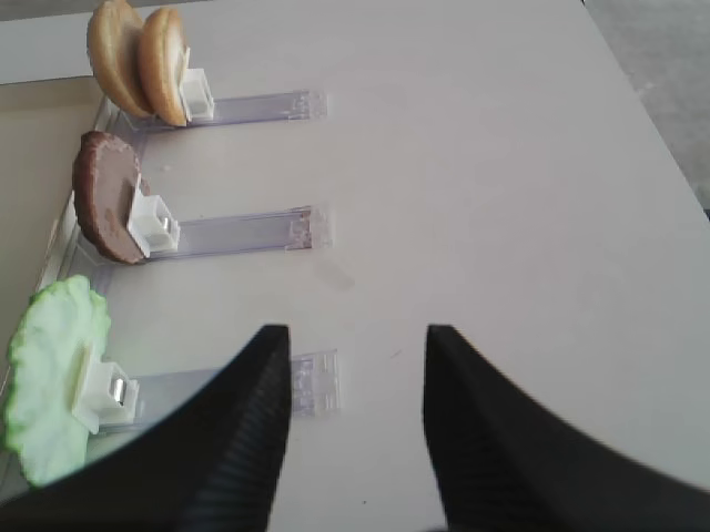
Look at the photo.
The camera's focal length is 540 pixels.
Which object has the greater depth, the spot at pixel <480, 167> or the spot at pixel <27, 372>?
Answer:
The spot at pixel <480, 167> is deeper.
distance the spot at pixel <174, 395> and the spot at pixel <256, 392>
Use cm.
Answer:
About 27.5 centimeters.
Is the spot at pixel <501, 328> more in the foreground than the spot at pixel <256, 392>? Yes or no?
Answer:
No
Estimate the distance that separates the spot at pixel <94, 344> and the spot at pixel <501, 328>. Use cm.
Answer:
approx 24.9 centimeters
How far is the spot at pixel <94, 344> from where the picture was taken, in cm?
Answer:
Approximately 31.9 centimeters.
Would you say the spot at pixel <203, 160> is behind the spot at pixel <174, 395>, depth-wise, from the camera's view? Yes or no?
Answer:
Yes
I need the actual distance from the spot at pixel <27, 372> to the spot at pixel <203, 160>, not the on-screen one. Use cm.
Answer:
Around 25.4 centimeters.
